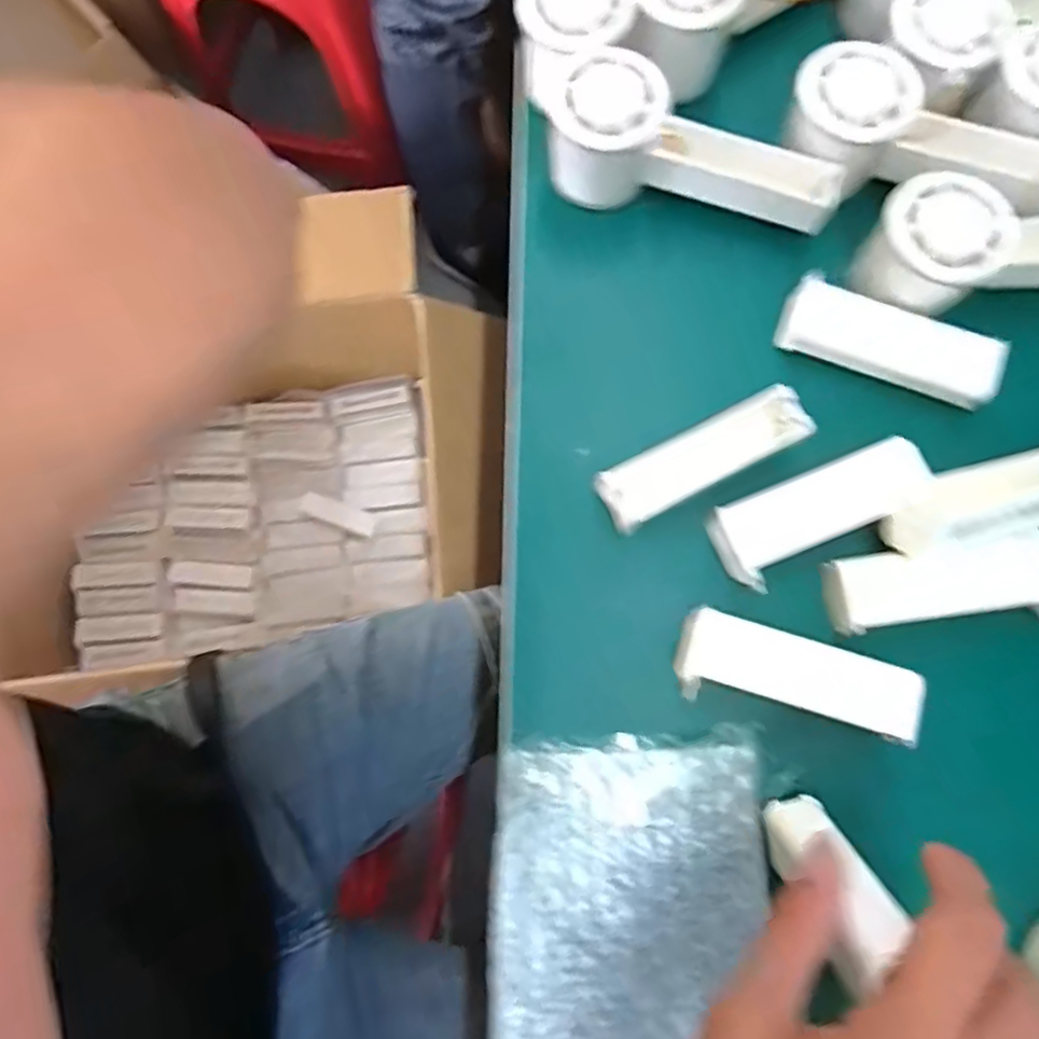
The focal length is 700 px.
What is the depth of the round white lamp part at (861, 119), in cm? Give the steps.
Endpoints: (891, 48), (808, 155)
True span: about 7.1 cm
Apparent span = sqrt((891 - 808)^2 + (155 - 48)^2) = 135 px
Depth = focal length * true span / apparent span = 700 * 7.1 / 135 = 36.8 cm
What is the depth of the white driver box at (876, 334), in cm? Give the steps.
Endpoints: (783, 308), (1002, 379)
True span: about 11.7 cm
Apparent span = sqrt((1002 - 783)^2 + (379 - 308)^2) = 230 px
Depth = focal length * true span / apparent span = 700 * 11.7 / 230 = 35.6 cm
